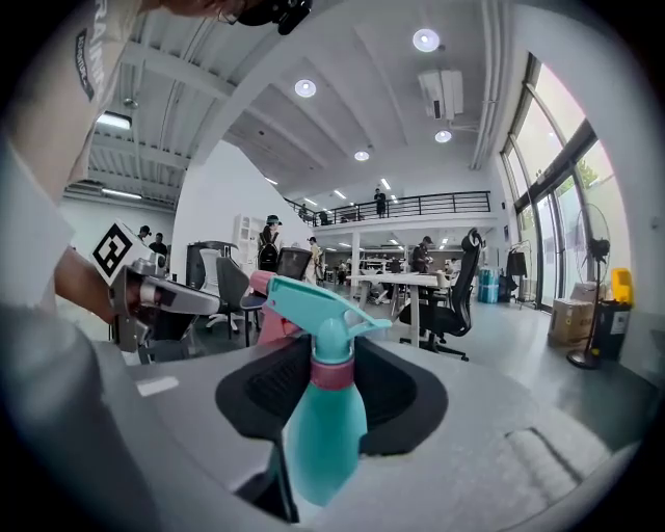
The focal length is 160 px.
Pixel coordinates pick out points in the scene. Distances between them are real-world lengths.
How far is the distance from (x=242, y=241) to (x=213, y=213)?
87.5 centimetres

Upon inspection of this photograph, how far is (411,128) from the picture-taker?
4.200 m

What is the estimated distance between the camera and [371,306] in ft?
10.557

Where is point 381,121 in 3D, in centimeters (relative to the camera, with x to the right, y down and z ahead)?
(175.7, -498.8, 430.9)

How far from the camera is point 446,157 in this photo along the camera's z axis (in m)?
4.485

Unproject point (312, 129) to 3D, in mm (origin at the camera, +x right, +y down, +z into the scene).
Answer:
(-745, -5075, 4932)

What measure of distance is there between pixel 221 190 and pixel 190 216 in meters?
1.250

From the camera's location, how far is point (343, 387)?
0.097 metres

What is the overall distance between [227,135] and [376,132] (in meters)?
5.730

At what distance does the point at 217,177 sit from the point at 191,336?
317.9cm

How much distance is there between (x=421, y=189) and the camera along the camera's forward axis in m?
5.219

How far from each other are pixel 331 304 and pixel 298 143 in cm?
729.3

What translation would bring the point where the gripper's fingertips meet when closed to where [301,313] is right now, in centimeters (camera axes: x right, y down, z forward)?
(-1.6, -1.4, 1.0)

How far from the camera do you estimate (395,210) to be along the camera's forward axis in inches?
235.44

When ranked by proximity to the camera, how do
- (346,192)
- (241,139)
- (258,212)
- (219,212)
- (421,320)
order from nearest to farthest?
(421,320) < (219,212) < (258,212) < (241,139) < (346,192)

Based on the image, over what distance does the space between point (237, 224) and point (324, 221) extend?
505.9 centimetres

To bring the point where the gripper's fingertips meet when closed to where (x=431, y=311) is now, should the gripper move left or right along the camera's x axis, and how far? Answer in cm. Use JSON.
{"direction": "right", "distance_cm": 69.9}

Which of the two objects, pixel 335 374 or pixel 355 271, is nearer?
pixel 335 374

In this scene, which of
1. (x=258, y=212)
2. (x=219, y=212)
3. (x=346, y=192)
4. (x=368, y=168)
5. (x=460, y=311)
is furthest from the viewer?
(x=346, y=192)

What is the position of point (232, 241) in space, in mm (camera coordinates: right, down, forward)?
(-2242, -476, 3197)

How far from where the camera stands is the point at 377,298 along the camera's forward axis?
3.459 metres

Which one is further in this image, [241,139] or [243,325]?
[241,139]

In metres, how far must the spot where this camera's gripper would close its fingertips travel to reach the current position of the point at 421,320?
1.332

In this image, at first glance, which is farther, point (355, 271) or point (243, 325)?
point (355, 271)

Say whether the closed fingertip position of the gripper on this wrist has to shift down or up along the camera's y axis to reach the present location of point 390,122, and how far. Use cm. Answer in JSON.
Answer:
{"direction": "up", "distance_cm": 500.1}

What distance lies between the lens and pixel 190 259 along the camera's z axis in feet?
6.034

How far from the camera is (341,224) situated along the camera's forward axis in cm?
698.4
